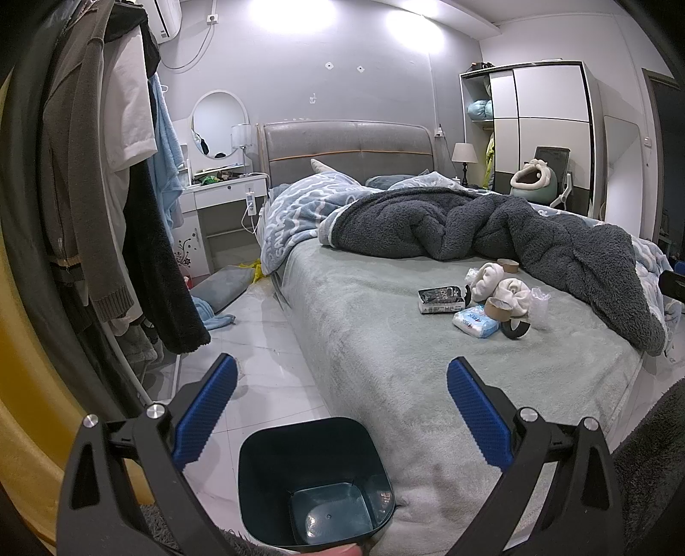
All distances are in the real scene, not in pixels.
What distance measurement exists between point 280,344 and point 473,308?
85.1 cm

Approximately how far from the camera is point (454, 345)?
1.050 ft

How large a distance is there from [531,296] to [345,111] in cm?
207.3

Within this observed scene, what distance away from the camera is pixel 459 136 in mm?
2257

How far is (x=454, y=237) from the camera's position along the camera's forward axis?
0.59 meters

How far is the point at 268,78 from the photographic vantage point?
1.50 metres

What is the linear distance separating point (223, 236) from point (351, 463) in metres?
1.74

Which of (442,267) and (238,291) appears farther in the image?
(238,291)

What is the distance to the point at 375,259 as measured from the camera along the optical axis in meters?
0.64

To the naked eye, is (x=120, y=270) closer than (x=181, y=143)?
Yes

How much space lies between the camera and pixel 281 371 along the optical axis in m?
0.91

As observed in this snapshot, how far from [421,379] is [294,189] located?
115.3cm

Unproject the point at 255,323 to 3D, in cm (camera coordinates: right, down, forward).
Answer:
(-40.8, 19.5, 120.6)

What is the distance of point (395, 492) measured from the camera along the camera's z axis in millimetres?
269

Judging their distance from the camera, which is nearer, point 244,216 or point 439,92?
point 244,216

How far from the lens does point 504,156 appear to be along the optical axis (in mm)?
1977

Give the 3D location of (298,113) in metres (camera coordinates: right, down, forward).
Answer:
(-0.325, -1.306, 1.696)
